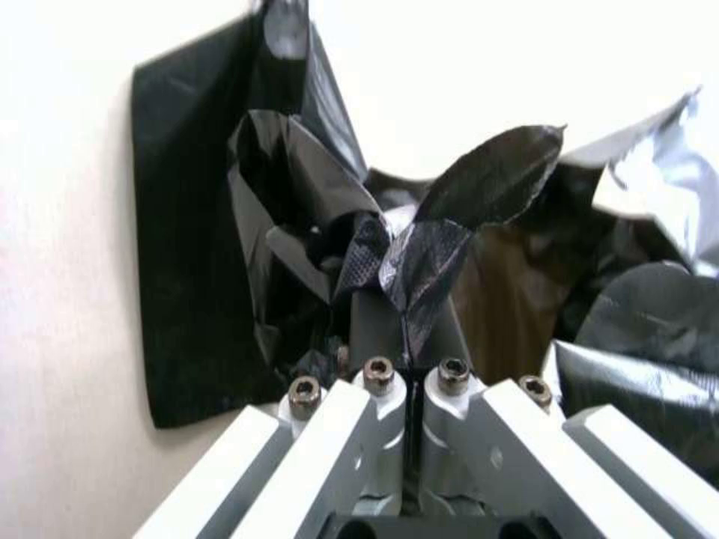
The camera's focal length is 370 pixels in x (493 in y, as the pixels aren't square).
Pick the farther one: the point at <45, 468> or the point at <541, 67>.
A. the point at <541, 67>
B. the point at <45, 468>
A. the point at <541, 67>
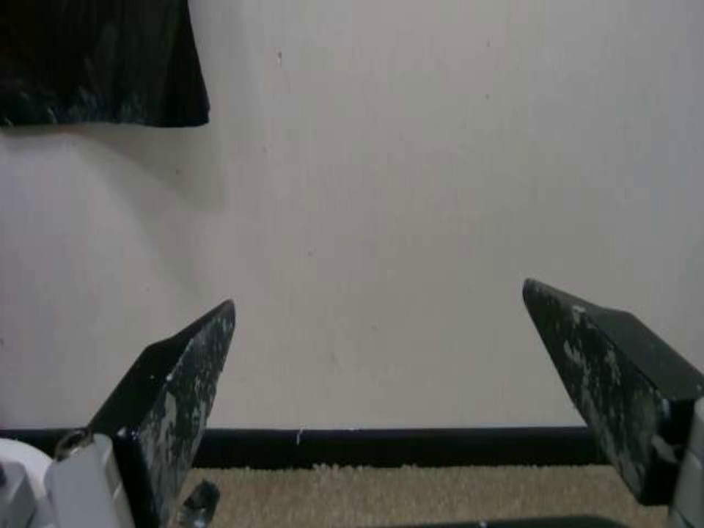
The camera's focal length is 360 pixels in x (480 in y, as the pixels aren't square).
Pick the farther one: the point at <316, 315> or the point at <220, 479>.
A. the point at <220, 479>
B. the point at <316, 315>
A. the point at <220, 479>
